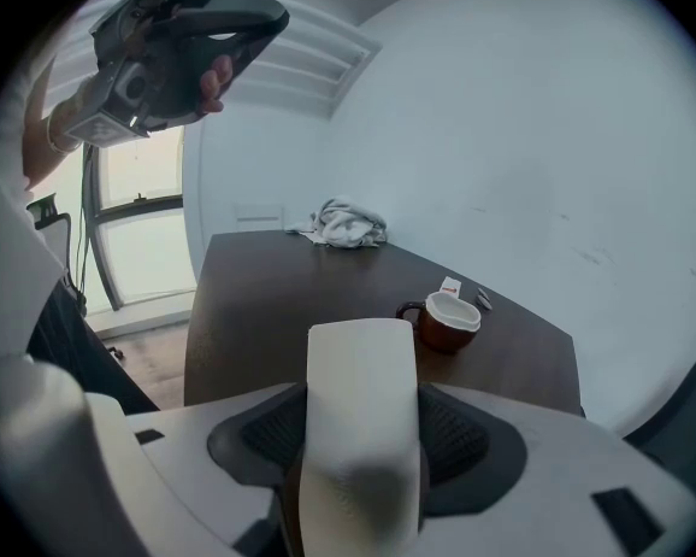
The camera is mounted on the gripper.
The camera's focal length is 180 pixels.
Q: Does this frame include the tabletop?
A: yep
